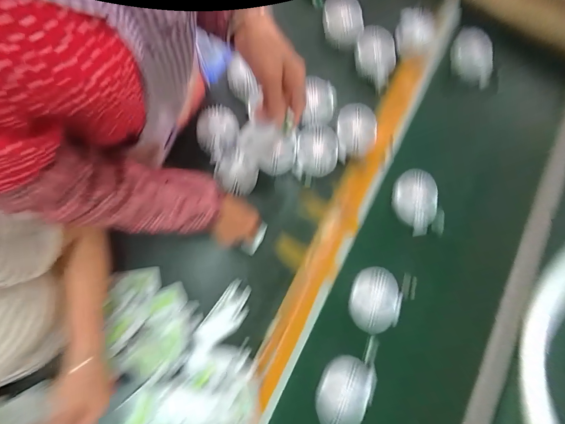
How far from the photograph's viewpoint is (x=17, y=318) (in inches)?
14.22

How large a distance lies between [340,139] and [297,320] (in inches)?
15.58

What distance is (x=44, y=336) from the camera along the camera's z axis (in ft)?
1.306

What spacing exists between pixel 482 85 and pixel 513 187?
0.332 meters

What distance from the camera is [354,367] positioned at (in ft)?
1.672

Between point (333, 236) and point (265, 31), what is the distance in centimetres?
39.6

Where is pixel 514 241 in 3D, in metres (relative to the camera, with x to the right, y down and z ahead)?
(0.610, 0.077, 0.722)

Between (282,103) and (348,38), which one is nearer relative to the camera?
(282,103)

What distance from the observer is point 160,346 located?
50.2cm

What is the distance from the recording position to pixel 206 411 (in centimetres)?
48.0

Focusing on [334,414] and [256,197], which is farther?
[256,197]

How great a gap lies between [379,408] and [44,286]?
0.679 metres

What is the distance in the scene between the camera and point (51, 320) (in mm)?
402

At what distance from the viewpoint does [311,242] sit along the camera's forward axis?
1.963 feet

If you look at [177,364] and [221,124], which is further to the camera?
[221,124]

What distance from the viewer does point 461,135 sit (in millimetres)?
845

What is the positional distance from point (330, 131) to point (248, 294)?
1.276 ft

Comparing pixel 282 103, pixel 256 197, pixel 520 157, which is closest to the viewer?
pixel 282 103

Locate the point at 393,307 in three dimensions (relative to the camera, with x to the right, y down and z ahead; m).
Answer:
(0.214, 0.183, 0.528)

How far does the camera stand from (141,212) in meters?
0.374

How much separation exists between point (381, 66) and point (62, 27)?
64.2cm

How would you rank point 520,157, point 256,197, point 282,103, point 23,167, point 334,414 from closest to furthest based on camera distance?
1. point 23,167
2. point 282,103
3. point 334,414
4. point 256,197
5. point 520,157

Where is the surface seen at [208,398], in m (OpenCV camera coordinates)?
(-0.132, 0.329, 0.485)
